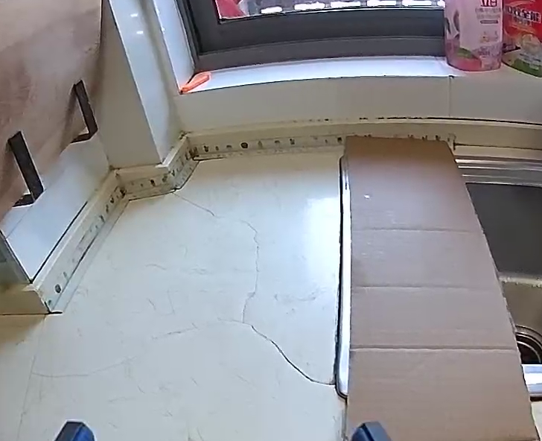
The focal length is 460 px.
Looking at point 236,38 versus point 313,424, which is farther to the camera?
point 236,38

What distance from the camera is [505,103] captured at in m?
0.644

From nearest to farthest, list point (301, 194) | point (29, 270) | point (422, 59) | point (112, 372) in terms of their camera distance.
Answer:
point (112, 372) → point (29, 270) → point (301, 194) → point (422, 59)

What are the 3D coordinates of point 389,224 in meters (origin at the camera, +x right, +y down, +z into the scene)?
(0.139, 0.002, 0.523)

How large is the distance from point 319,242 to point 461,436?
0.920ft

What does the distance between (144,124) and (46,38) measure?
24.0cm

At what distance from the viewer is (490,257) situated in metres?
0.460

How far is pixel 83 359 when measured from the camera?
426 mm

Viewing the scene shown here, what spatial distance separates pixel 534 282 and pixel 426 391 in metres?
0.459

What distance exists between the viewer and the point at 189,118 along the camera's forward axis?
732mm

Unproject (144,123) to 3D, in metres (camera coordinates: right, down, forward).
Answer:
(-0.178, -0.145, 0.637)

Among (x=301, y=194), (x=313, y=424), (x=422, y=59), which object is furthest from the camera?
(x=422, y=59)

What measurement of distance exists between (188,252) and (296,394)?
243 millimetres

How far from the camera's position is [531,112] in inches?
25.33

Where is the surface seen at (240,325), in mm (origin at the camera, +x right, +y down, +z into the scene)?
(-29, 102, 439)

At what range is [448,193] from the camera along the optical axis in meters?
0.567

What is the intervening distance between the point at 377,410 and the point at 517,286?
47.8cm

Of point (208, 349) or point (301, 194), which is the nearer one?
point (208, 349)

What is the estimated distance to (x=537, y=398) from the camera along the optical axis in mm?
322

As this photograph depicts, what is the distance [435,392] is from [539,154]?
50.5 centimetres

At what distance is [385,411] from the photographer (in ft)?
1.083

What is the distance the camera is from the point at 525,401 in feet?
1.035

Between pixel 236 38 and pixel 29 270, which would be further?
pixel 236 38
